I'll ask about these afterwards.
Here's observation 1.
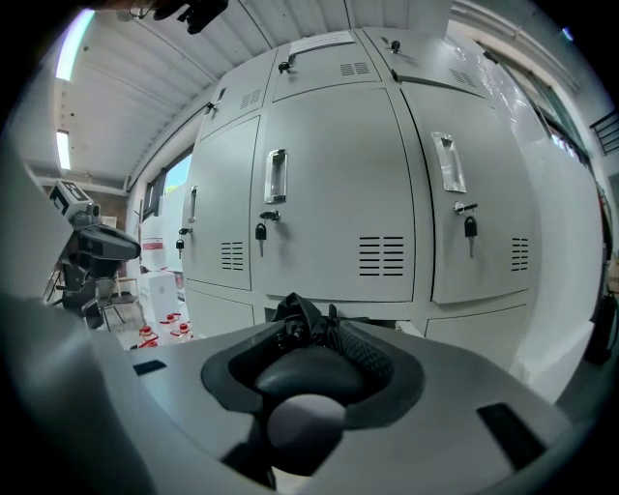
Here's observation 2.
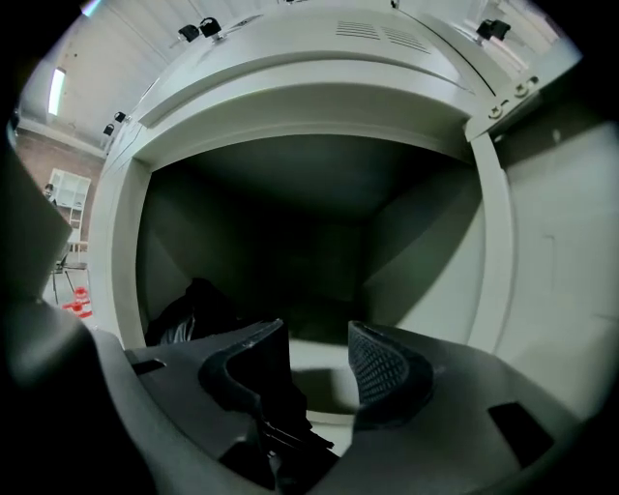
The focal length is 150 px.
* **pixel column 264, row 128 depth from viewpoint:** 6cm.
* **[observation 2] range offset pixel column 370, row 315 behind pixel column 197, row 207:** 6cm.
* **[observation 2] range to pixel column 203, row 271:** 20cm.
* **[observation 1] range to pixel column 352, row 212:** 23cm.
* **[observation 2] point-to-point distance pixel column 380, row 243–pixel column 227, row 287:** 31cm.
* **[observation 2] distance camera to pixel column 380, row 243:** 26cm.
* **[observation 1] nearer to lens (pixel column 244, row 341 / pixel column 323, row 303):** Pixel column 244, row 341.
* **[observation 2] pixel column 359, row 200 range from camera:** 24cm.
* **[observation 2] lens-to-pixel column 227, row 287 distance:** 26cm.
